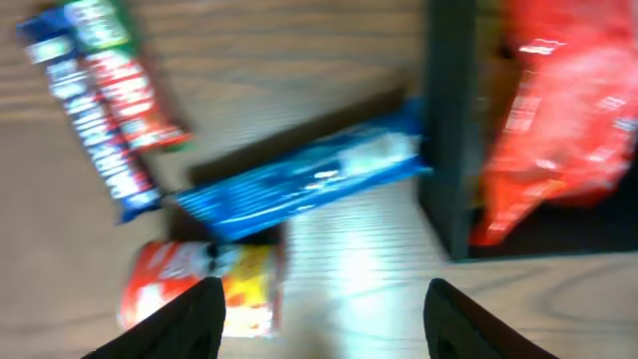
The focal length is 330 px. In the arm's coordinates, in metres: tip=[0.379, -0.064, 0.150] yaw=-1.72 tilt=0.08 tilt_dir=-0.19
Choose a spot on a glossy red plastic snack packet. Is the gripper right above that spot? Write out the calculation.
Glossy red plastic snack packet: at (563, 150)
Where the gripper would land: (319, 162)
Error right in the picture ≈ 0.129 m
Error up in the picture ≈ 0.021 m
Picture right, in the arm's axes = (cos(yaw), sin(yaw)) = (cos(-1.72), sin(-1.72)) = (-0.149, -0.989)
Picture up, in the arm's axes = (-sin(yaw), cos(yaw)) = (0.989, -0.149)
Move = error right * picture right + error up * picture up = 0.129 * (-0.149, -0.989) + 0.021 * (0.989, -0.149) = (0.002, -0.131) m
Goal = tip + move = (0.379, -0.064) + (0.002, -0.131) = (0.381, -0.195) m
Distance to move = sqrt(0.002^2 + (-0.131)^2) = 0.131 m
Lined up (within 0.02 m)? 0.131 >= 0.02, so no
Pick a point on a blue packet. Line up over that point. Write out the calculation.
Blue packet: at (364, 158)
Where the gripper would land: (319, 162)
Error right in the picture ≈ 0.029 m
Error up in the picture ≈ 0.005 m
Picture right, in the arm's axes = (cos(yaw), sin(yaw)) = (cos(-1.72), sin(-1.72)) = (-0.149, -0.989)
Picture up, in the arm's axes = (-sin(yaw), cos(yaw)) = (0.989, -0.149)
Move = error right * picture right + error up * picture up = 0.029 * (-0.149, -0.989) + 0.005 * (0.989, -0.149) = (0.001, -0.029) m
Goal = tip + move = (0.379, -0.064) + (0.001, -0.029) = (0.380, -0.093) m
Distance to move = sqrt(0.001^2 + (-0.029)^2) = 0.029 m
Lined up to begin with (within 0.02 m)? 0.029 >= 0.02, so no
